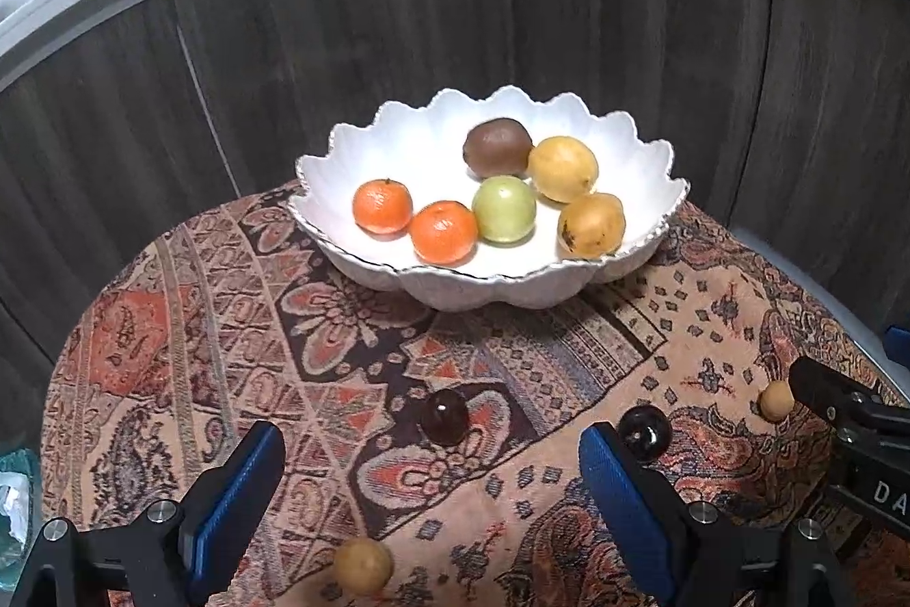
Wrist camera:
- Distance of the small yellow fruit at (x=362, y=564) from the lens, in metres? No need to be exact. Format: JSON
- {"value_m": 0.15}
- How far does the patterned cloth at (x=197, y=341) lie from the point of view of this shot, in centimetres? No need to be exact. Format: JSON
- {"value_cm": 28}
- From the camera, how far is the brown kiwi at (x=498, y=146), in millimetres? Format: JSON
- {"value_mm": 331}
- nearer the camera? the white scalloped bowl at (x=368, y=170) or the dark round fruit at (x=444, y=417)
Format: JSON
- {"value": "dark round fruit"}
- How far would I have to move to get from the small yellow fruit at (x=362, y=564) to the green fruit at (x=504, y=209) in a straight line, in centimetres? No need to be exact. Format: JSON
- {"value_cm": 23}
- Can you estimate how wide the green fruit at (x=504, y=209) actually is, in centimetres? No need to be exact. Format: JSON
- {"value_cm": 4}
